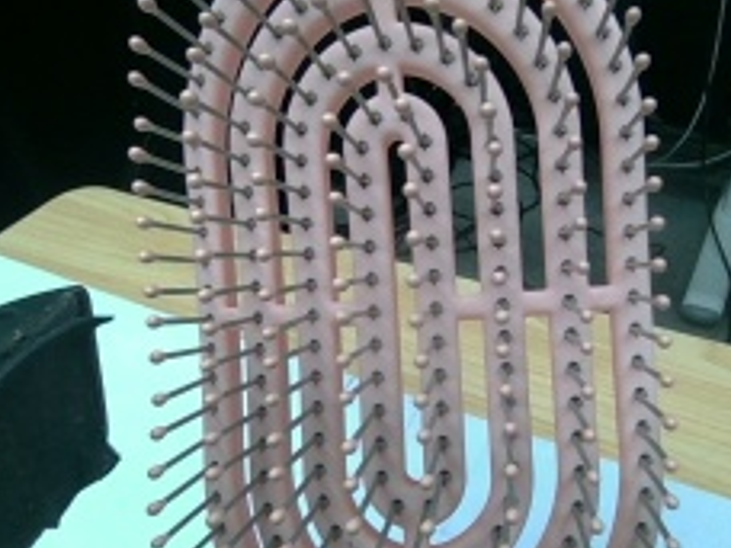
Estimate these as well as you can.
Q1. Compute the depth of pixel (x=710, y=59) in camera coordinates. Answer in m.
A1. Approximately 1.37 m.

Q2. Pixel (x=671, y=241) is how far from the camera in m?
A2. Approximately 1.47 m.

Q3. Find the distance between pixel (x=4, y=193) and the camera. Answer in m.
A3. Approximately 1.28 m.

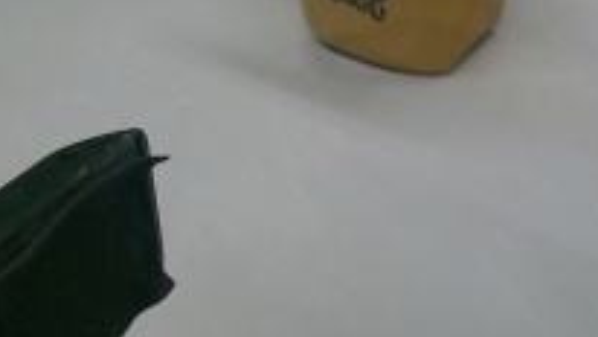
Q4. Compute the depth of pixel (x=27, y=277) in camera coordinates. Answer in m.
A4. Approximately 0.07 m.

Q5. Pixel (x=422, y=254) is how far from the camera in m?
A5. Approximately 0.18 m.

Q6. Find the distance between pixel (x=338, y=47) and the camera. Answer in m.
A6. Approximately 0.26 m.

